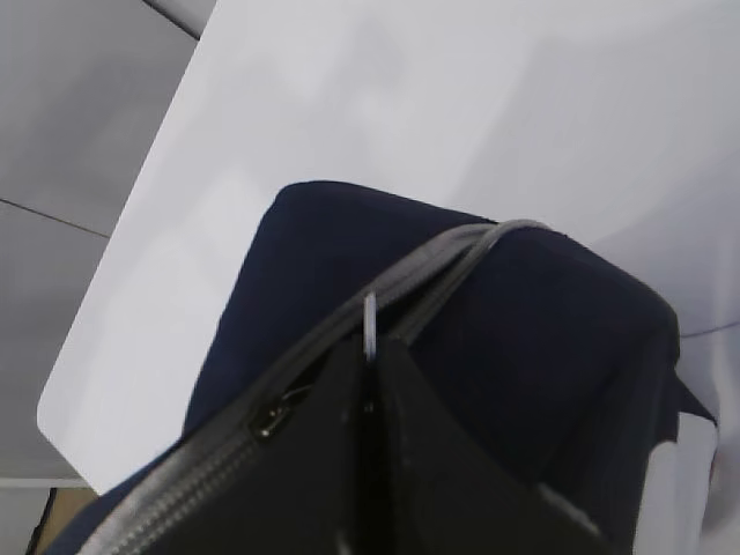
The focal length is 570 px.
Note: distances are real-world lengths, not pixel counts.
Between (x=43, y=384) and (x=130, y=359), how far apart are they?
0.696 m

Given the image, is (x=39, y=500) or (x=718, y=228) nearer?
(x=718, y=228)

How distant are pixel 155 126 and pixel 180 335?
0.719 meters

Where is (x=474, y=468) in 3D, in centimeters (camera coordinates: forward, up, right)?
(7.3, -2.7, 1.3)

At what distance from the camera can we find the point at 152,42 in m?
1.052

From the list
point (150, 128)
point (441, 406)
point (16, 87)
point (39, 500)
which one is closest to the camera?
point (441, 406)

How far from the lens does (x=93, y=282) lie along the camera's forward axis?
2.053 feet

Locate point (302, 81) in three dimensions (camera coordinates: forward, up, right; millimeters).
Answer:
(532, 163, -66)

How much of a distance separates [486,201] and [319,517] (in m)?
0.332

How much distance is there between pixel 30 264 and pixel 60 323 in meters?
0.137

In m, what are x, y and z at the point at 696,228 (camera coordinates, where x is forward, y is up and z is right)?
(0.299, 0.014, 0.169)

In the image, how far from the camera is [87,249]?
42.81 inches

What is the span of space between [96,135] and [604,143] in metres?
0.950

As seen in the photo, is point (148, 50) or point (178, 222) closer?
point (178, 222)

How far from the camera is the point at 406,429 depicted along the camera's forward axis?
3.24 inches

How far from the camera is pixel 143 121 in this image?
1085mm

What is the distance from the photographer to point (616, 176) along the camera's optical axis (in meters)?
0.330

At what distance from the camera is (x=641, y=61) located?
1.127 feet

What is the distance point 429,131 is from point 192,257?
0.261 meters

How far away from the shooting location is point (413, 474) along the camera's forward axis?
0.233 ft

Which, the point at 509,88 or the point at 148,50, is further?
the point at 148,50

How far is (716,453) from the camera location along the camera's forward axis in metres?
0.265

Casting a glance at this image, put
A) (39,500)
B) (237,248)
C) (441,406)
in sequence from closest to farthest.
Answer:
(441,406) → (237,248) → (39,500)
